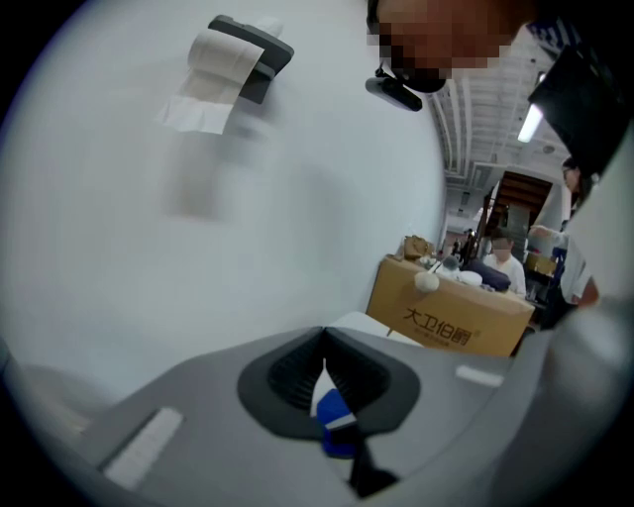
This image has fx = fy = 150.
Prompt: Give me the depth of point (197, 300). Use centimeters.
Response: 25.7 cm.

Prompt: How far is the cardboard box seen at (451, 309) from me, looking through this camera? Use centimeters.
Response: 53.4 cm.

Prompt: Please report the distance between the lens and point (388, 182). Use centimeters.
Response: 68.6 cm.

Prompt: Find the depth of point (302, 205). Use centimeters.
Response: 38.5 cm.

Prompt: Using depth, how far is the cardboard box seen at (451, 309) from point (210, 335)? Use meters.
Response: 0.920 m.

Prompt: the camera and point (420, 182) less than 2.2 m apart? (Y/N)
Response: Y.

